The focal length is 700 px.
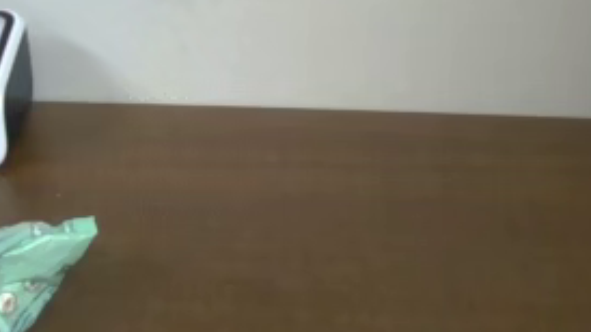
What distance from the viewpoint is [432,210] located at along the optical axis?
0.486m

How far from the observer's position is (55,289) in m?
0.389

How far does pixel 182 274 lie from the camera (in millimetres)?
408

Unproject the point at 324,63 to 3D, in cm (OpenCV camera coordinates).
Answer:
(2.4, -8.8, 61.3)

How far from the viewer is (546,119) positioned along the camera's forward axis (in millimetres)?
632

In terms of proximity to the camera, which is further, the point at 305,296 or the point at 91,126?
the point at 91,126

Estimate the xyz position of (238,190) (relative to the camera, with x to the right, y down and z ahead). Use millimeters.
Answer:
(-41, 18, 500)

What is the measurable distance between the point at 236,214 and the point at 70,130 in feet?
0.632

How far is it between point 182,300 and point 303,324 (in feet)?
0.227

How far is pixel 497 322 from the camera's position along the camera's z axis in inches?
15.09

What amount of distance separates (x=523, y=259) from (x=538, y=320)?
0.058 metres

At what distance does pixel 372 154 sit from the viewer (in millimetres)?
562

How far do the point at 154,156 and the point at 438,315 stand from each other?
262 mm

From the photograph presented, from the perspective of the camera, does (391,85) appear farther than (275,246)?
Yes

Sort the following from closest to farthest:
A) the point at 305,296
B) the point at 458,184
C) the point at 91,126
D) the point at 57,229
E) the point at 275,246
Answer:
the point at 57,229 → the point at 305,296 → the point at 275,246 → the point at 458,184 → the point at 91,126

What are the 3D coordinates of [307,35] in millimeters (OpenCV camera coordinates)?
(9, -110, 601)

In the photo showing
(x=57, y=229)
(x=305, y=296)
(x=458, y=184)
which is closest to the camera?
(x=57, y=229)

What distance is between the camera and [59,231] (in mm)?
359

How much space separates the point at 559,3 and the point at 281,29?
22.9 cm

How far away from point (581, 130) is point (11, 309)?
19.12 inches

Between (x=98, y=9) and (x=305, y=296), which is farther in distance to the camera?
(x=98, y=9)

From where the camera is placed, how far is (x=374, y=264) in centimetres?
42.8

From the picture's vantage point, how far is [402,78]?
0.619m
